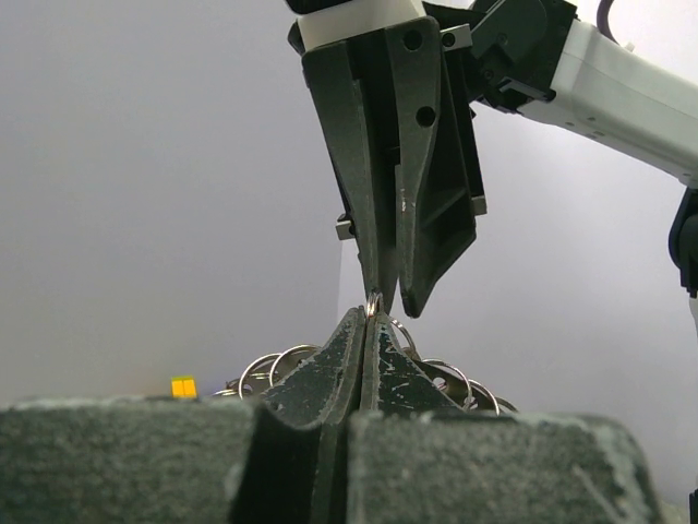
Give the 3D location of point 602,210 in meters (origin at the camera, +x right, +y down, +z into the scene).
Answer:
(0.391, -0.080, 0.693)

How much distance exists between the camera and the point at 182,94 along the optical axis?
73.9 cm

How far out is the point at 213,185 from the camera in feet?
2.611

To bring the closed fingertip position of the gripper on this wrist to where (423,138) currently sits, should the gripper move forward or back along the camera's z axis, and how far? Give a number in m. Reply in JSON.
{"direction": "forward", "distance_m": 0.040}

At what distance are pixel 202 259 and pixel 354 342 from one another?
2.370 ft

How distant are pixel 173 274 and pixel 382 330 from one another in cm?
69.5

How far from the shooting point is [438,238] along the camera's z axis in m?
0.213

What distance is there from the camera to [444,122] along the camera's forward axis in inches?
8.31

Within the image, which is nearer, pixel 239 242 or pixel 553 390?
pixel 553 390

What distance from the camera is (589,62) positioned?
0.929 ft

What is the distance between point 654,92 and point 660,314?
1.560ft

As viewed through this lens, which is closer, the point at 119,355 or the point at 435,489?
the point at 435,489

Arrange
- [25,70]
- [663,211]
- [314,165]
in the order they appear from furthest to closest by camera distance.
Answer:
1. [314,165]
2. [663,211]
3. [25,70]

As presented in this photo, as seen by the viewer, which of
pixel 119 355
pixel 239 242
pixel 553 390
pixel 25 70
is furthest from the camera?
pixel 239 242

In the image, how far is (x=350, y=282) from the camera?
3.407 ft

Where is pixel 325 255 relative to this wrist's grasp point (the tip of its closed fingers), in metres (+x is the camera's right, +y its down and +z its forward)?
(-0.055, -0.031, 0.866)

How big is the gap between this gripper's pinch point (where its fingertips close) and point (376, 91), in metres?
0.113

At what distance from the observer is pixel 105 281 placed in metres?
0.684

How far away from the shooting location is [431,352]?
0.903 meters

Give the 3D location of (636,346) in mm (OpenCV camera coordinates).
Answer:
(434, 128, 672)

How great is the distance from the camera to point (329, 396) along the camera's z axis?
0.270 ft

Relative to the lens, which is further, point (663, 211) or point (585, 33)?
point (663, 211)

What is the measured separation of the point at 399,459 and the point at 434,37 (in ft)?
0.637

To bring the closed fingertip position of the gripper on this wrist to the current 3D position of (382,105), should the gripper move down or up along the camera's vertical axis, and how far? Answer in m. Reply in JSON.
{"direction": "up", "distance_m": 0.089}

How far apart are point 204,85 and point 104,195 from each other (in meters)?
0.235

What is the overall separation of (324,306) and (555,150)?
1.829 ft

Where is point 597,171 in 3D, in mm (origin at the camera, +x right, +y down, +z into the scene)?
(385, -140, 698)
